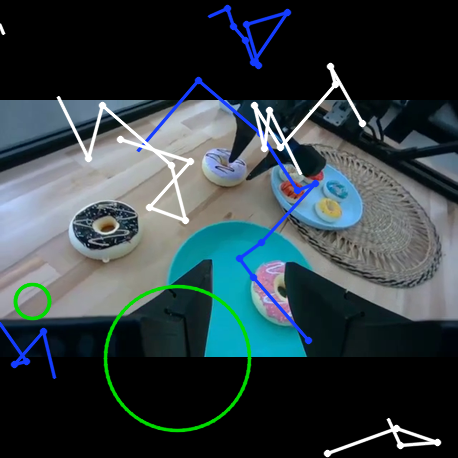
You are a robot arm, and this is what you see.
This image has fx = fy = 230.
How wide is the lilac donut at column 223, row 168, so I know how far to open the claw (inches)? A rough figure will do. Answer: About 3 in across.
